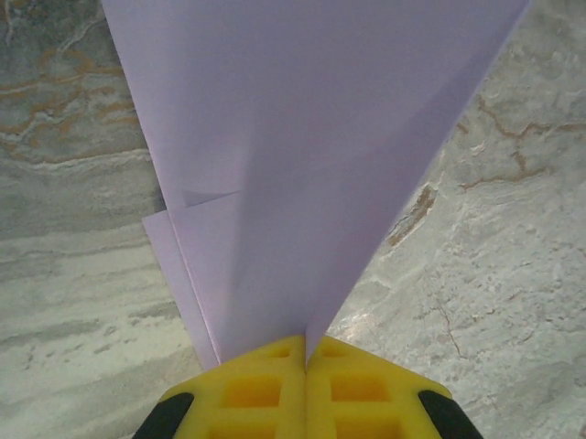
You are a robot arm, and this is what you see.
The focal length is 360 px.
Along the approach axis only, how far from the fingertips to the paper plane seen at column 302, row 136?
0.027 metres
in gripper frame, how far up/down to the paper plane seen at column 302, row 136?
0.050 metres up
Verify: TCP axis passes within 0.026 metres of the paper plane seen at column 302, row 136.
no
